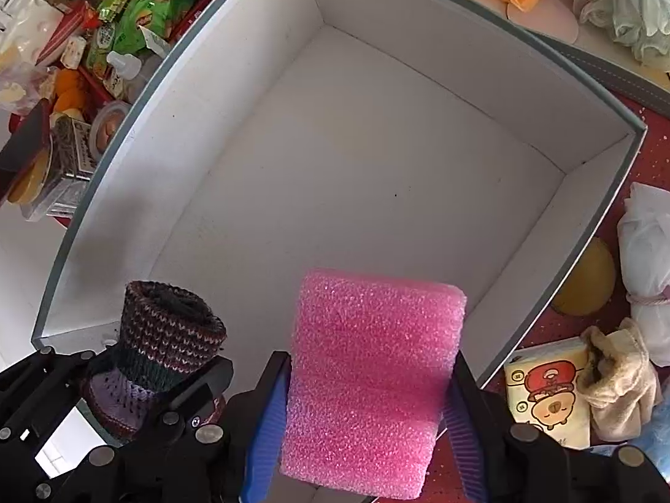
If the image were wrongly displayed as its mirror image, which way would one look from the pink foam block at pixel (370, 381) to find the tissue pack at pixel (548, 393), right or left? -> left
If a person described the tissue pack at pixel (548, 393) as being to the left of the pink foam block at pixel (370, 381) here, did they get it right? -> no
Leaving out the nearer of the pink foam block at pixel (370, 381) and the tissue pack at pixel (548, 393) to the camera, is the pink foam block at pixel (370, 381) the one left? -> no
